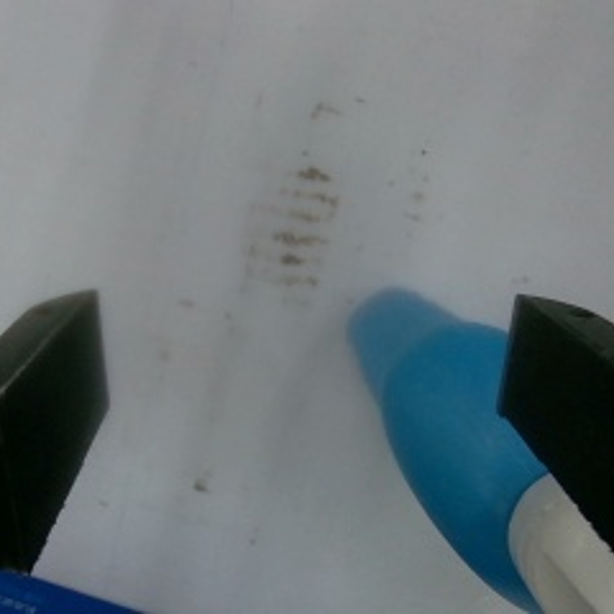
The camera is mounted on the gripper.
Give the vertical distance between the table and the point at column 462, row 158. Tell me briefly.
Relative to the table, the height of the point at column 462, row 158 is 0 mm.
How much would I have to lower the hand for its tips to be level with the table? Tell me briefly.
The tool tip's height over the table is 183 mm.
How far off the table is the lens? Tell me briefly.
The lens's height over the table is 295 mm.
